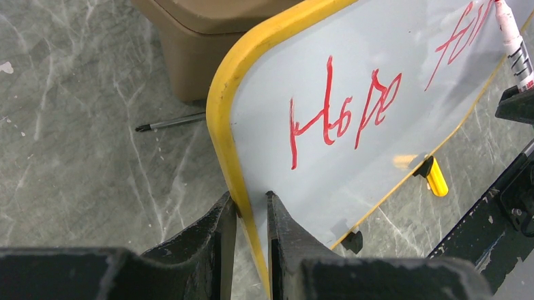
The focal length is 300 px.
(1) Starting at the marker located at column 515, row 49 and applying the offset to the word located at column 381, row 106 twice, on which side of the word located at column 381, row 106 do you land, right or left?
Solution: Left.
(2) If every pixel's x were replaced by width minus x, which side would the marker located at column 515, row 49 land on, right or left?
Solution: Left.
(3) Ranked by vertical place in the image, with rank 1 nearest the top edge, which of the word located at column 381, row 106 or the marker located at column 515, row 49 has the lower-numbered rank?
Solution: The marker.
